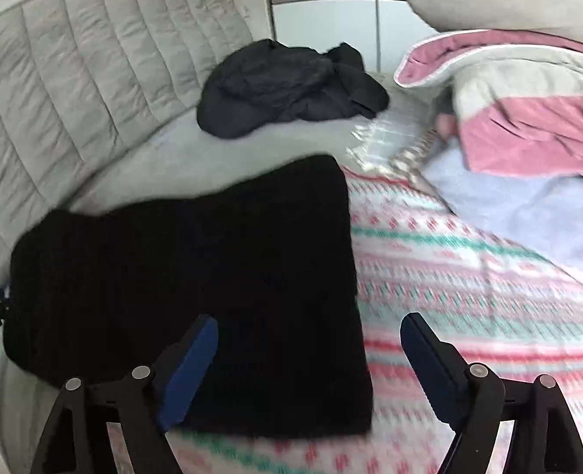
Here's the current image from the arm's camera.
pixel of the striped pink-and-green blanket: (483, 287)
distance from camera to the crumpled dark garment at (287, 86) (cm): 61.9
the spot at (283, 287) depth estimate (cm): 25.0
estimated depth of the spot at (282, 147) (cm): 58.0
